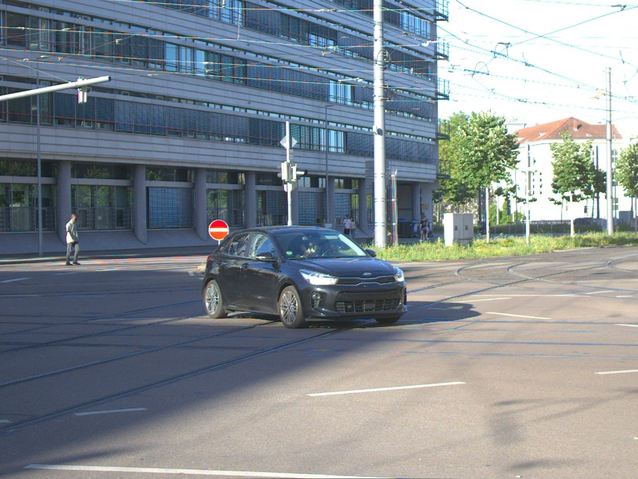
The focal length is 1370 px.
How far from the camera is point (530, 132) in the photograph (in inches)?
2352

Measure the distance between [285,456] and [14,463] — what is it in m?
1.72

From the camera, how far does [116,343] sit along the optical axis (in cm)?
1709

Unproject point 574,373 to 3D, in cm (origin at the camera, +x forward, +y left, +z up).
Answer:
(1313, -246, -128)

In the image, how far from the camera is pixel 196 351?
15992 millimetres

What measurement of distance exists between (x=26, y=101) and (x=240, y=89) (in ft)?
60.1

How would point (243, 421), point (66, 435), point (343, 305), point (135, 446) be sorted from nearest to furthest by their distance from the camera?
1. point (135, 446)
2. point (66, 435)
3. point (243, 421)
4. point (343, 305)

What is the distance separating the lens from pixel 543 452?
8.82m

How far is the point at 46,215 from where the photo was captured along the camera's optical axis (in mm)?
62060

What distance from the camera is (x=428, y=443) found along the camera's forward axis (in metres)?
9.19

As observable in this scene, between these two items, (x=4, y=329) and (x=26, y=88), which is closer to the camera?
(x=4, y=329)

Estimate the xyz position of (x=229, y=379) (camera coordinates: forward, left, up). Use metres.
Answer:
(13.12, 0.86, -1.33)

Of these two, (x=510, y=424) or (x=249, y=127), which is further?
(x=249, y=127)

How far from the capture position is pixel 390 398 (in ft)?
37.9

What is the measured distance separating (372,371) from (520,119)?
157 ft

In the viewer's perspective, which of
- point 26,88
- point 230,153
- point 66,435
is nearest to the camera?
point 66,435

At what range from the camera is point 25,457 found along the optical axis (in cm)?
886

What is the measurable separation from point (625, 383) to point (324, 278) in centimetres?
739

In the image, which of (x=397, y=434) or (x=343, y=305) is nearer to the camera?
(x=397, y=434)

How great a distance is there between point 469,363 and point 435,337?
123 inches

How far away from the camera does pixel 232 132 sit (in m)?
74.1

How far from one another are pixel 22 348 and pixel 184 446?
26.5ft

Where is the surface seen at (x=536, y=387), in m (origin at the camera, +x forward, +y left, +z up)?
(12.09, -1.92, -1.30)
